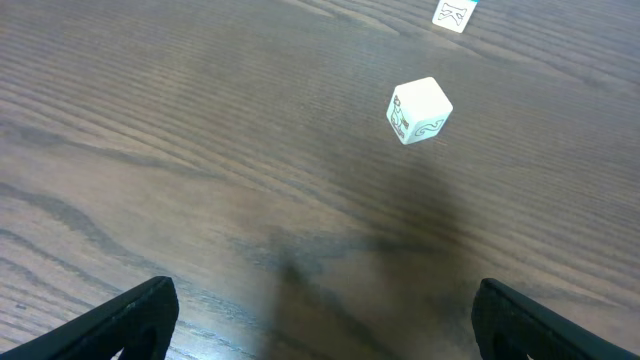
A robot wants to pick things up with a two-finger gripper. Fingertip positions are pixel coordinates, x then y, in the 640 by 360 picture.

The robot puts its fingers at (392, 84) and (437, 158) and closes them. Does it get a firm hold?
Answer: Yes

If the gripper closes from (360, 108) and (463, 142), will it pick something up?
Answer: Yes

